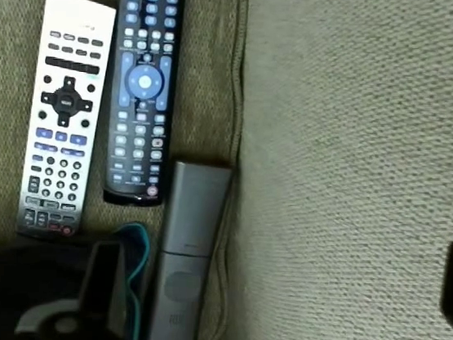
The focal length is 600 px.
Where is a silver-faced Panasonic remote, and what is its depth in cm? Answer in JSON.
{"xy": [77, 18], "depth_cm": 43.5}
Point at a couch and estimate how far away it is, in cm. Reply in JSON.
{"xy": [437, 75], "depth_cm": 26.3}
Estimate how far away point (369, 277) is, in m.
0.29
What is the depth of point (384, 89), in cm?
28.7
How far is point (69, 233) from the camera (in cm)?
48.9
